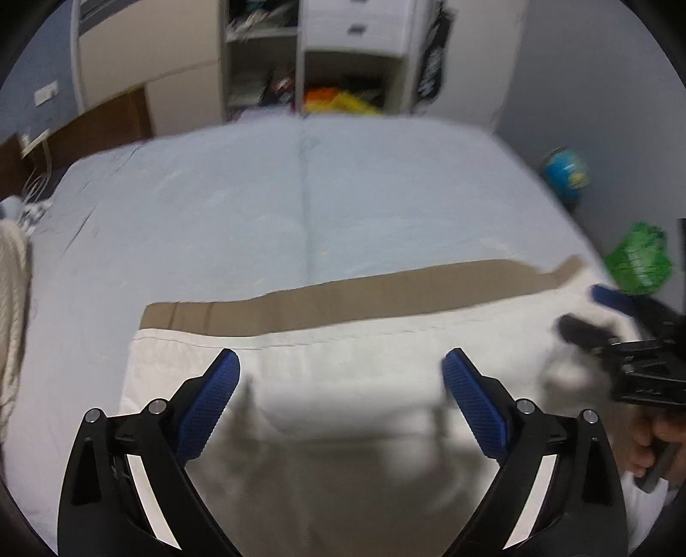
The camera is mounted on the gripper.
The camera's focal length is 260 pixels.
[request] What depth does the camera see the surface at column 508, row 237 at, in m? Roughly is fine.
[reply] 0.37 metres.
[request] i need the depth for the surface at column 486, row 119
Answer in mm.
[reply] 1574 millimetres.
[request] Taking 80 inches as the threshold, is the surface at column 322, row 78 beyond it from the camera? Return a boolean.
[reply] False
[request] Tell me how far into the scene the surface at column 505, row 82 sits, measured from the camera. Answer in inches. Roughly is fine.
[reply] 51 inches.
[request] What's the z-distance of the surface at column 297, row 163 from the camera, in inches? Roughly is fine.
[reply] 18 inches.
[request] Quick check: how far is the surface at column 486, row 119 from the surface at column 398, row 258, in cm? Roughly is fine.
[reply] 207 centimetres.
